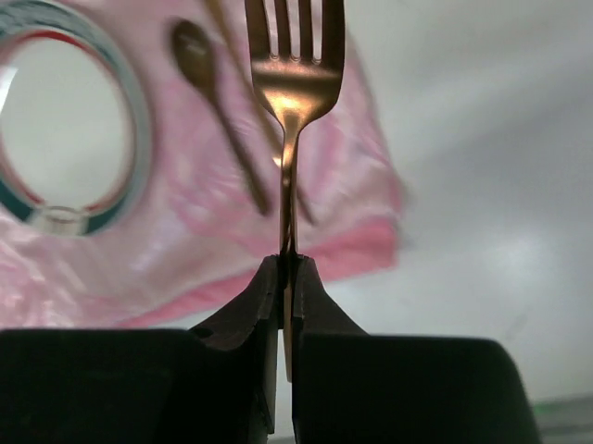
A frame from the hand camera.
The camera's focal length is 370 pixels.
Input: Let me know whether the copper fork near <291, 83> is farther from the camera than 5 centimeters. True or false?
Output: True
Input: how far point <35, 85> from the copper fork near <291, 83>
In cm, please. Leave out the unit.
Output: 30.9
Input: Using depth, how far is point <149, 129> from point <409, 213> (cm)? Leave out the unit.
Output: 22.3
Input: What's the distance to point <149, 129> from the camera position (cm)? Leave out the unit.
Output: 30.2
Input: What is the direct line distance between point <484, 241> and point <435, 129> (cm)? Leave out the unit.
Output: 9.3
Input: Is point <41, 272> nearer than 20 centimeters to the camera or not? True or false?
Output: False
